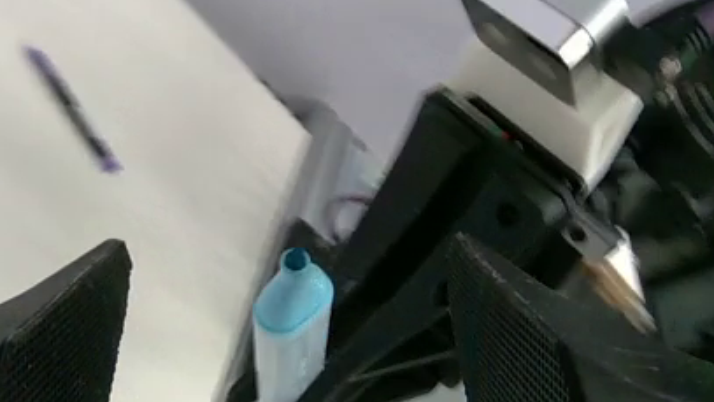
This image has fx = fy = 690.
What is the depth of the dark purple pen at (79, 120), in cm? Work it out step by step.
True size ≈ 11.8 cm
Edge pixels: (29, 45), (113, 171)
Apparent size = √((113 - 29)² + (171 - 45)²) = 151 px
Distance = focal length × true size / apparent size = 690 × 11.8 / 151 = 53.9 cm
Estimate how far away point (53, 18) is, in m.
0.572
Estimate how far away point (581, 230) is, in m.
0.213
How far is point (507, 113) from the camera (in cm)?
22.5
